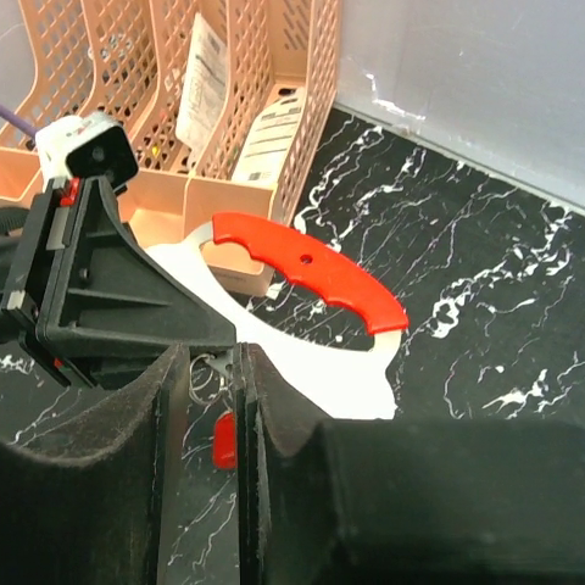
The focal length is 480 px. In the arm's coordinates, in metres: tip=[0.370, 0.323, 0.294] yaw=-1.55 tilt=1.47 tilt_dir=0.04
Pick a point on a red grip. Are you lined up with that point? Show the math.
Red grip: pixel (310, 265)
Spot straight below the gripper: (277, 508)
Gap right in the image ~ 0.037 m
Gap up in the image ~ 0.072 m
Image right, in the arm's axes = (cos(yaw), sin(yaw)) = (cos(-1.55), sin(-1.55)) = (0.021, -1.000)
Image up, in the arm's axes = (-sin(yaw), cos(yaw)) = (1.000, 0.021)
Move = gap right * image right + gap up * image up = 0.037 * (0.021, -1.000) + 0.072 * (1.000, 0.021) = (0.073, -0.035) m
Goal = tip + move = (0.370, 0.323) + (0.073, -0.035) = (0.443, 0.288) m
Length of the move = sqrt(0.073**2 + (-0.035)**2) = 0.081 m
Lined up (within 0.02 m)? 0.081 >= 0.02, so no
